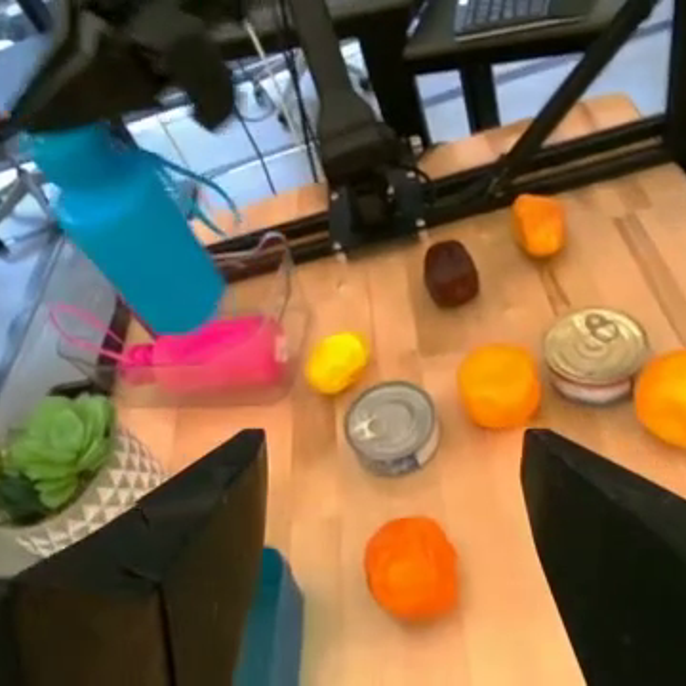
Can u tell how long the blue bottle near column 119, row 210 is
roughly 6 inches

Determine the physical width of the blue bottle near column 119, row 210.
roughly 3 inches

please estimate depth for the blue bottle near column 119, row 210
roughly 15 inches

